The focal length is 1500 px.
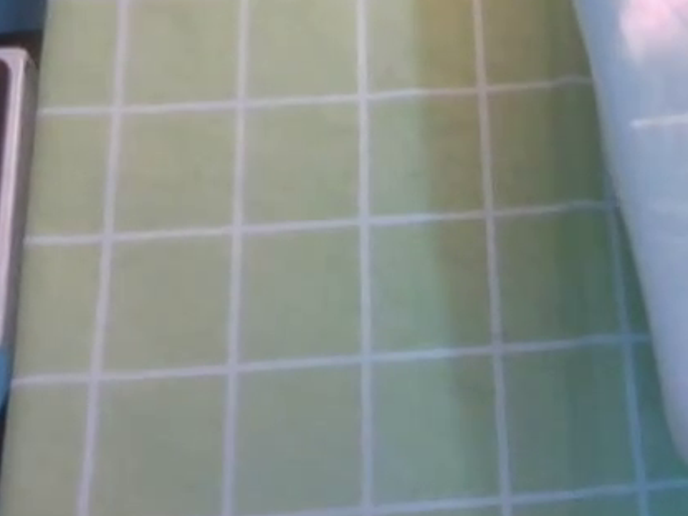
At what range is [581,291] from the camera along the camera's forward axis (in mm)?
423

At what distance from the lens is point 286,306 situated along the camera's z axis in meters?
0.43

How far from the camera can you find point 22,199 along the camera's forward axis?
473 millimetres

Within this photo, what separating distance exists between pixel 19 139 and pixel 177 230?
0.204 feet

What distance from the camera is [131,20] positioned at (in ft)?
1.61

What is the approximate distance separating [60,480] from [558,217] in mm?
154

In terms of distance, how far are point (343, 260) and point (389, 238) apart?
1.5cm

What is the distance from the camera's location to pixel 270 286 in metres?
0.44

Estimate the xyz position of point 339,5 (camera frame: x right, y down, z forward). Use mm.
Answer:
(-1, -80, 481)

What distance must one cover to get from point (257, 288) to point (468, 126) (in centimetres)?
8.0

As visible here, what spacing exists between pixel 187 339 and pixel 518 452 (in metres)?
0.10

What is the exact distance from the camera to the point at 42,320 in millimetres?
445

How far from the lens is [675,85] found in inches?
11.74

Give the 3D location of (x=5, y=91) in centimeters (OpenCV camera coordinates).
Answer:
(-10.1, -5.1, 48.5)

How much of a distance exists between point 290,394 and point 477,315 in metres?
0.06

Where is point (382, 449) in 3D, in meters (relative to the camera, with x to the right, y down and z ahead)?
(0.010, 0.052, 0.411)

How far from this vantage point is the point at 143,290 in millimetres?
445

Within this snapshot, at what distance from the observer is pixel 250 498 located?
41.1 cm
